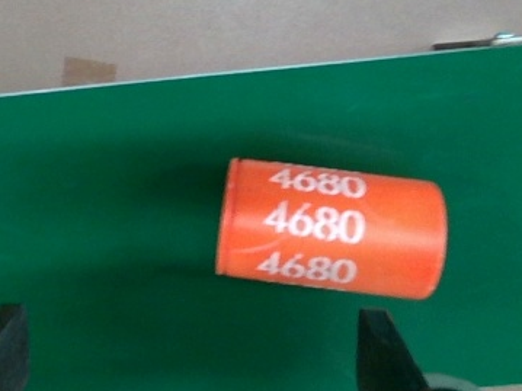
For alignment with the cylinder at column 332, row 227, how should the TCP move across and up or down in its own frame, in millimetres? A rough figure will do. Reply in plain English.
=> 40 millimeters right and 26 millimeters up.
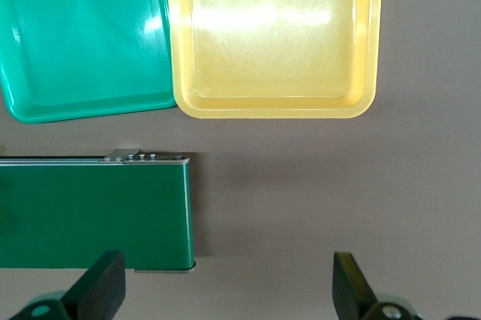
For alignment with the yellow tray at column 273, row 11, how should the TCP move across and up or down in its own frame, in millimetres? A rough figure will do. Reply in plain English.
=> 35 millimeters right and 182 millimeters up.
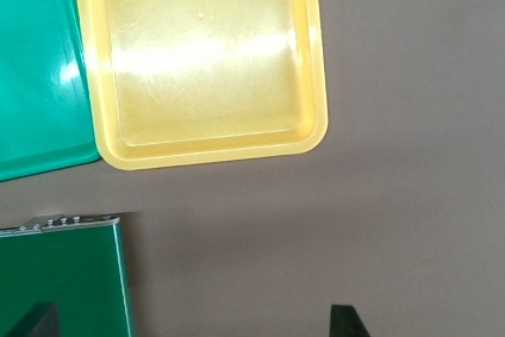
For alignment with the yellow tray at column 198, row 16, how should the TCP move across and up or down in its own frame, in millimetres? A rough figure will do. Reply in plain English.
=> 23 millimeters left and 169 millimeters up.
